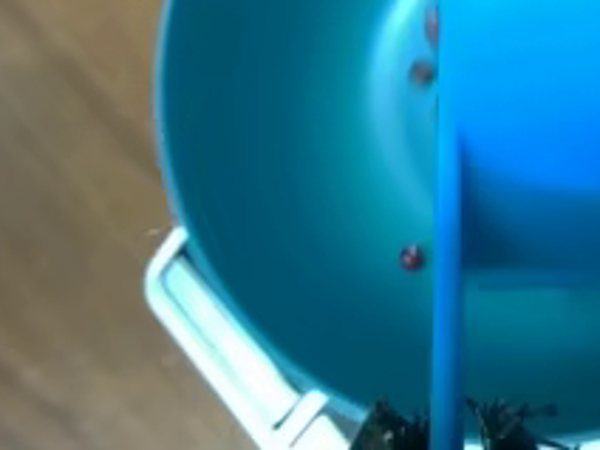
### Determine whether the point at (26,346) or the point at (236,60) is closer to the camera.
point at (236,60)

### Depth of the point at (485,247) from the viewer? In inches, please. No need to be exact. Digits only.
4

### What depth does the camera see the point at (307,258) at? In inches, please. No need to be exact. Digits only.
9

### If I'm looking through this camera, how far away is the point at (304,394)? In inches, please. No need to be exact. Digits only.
12

